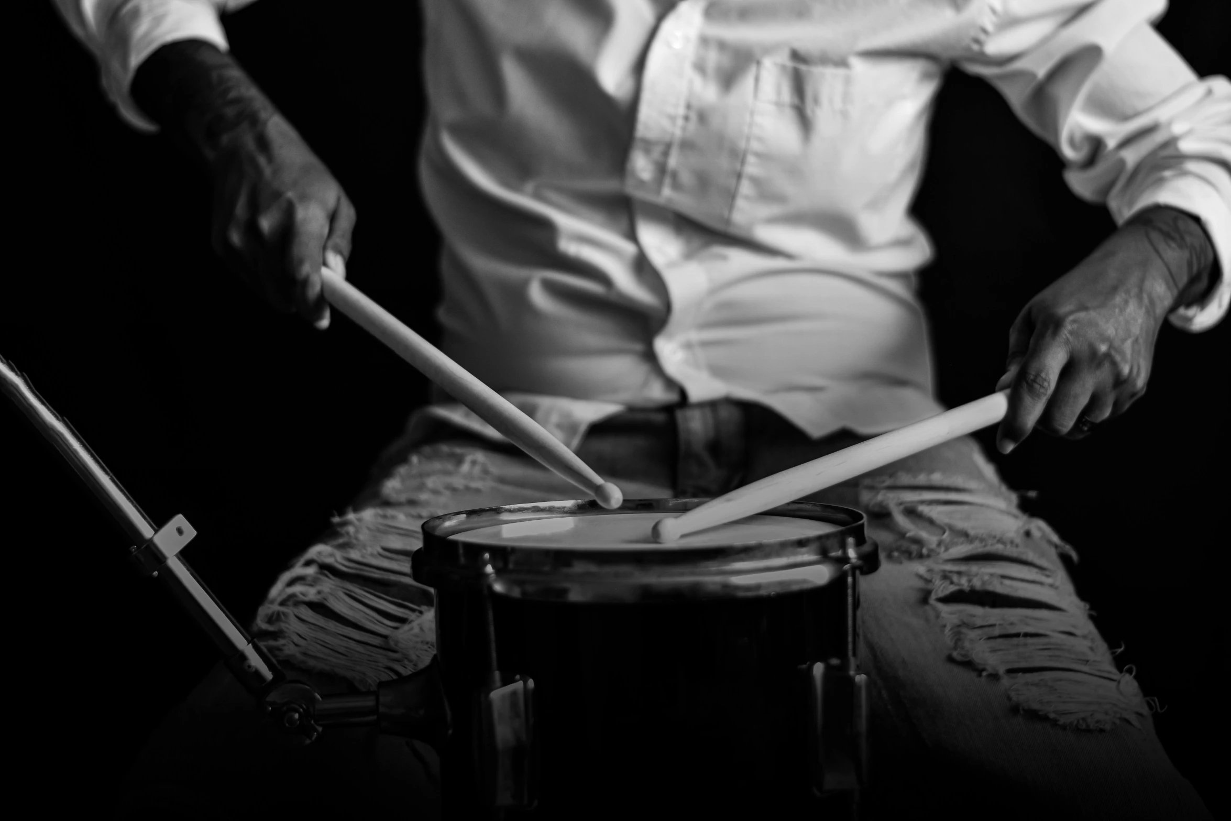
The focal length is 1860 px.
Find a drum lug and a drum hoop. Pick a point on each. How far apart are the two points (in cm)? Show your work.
Drum lug: at (836, 728), depth ≈ 109.8 cm
Drum hoop: at (646, 561), depth ≈ 106.7 cm
Offset across the image ≈ 15.1 cm
Depth offset = 109.8 − 106.7 = 3.1 cm
Straight-line distance = √(offset across the image² + depth offset²) = √(15.1² + 3.1²) = 15.4 cm
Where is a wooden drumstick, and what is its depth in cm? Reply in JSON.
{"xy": [836, 467], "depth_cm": 119.0}
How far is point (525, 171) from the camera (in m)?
1.583
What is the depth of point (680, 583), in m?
1.062
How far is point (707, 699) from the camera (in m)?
1.079
